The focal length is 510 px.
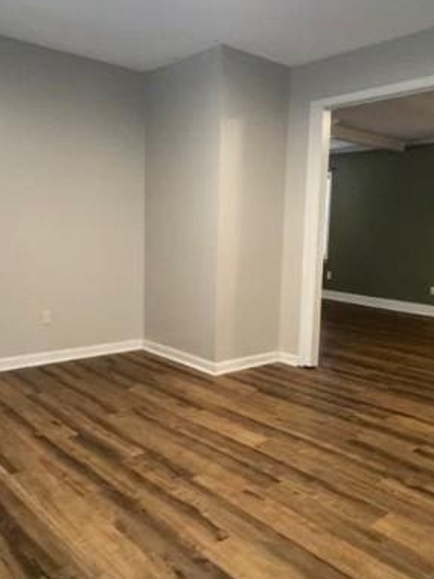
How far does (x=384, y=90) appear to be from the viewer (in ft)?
12.3

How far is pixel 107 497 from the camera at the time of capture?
7.33 ft

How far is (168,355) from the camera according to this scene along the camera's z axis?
4579mm

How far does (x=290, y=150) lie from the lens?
14.3ft

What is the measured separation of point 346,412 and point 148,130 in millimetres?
3002

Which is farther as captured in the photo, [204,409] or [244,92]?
[244,92]

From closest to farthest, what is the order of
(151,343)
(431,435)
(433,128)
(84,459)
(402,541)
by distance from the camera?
(402,541), (84,459), (431,435), (151,343), (433,128)

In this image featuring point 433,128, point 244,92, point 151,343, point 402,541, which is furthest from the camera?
point 433,128

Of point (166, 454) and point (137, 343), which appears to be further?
point (137, 343)

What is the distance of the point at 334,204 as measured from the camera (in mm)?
8492

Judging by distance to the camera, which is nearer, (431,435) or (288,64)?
(431,435)

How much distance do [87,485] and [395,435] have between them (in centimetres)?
181

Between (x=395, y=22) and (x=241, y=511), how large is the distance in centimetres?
316

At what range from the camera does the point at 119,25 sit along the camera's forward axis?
355 cm

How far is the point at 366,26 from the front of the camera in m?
3.44

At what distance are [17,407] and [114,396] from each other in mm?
632

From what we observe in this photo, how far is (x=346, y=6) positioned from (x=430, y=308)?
518 centimetres

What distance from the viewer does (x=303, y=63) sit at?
4218 mm

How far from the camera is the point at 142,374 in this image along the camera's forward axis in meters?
4.07

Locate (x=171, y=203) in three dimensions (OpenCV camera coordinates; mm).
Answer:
(-399, -751, 4452)

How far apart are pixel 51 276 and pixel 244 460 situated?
8.09 feet

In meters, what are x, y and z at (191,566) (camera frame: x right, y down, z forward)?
(-0.09, 0.99, 1.80)

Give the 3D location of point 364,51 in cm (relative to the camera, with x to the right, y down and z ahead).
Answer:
(111, -179, 384)
